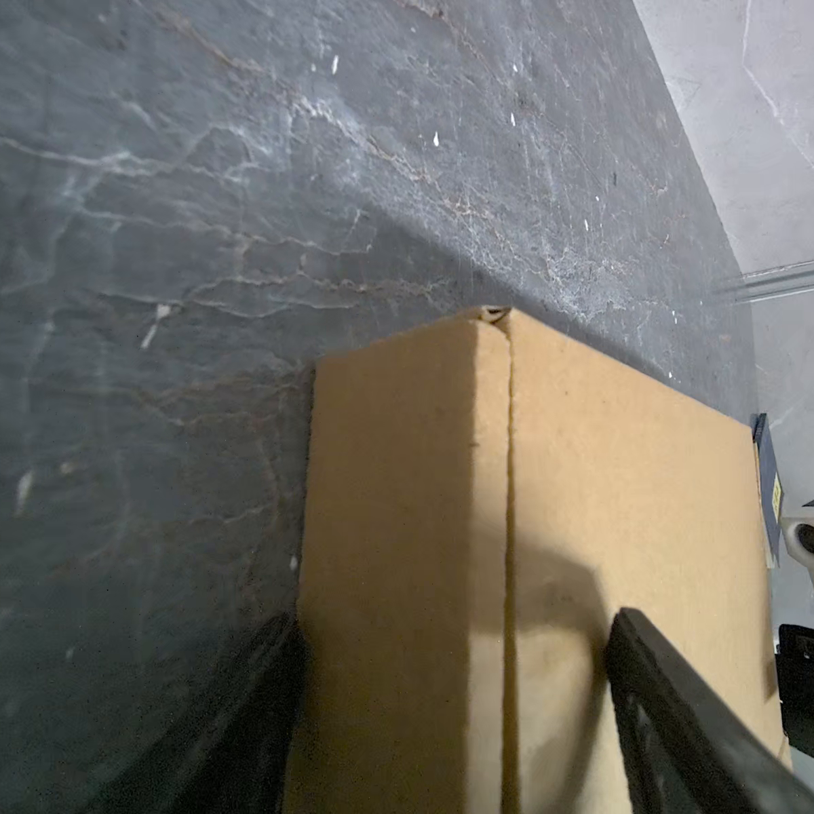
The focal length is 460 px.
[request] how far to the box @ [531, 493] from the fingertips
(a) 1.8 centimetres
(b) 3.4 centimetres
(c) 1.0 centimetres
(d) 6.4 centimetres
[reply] (b) 3.4 centimetres
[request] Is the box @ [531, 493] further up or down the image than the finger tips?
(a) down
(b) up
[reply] (b) up
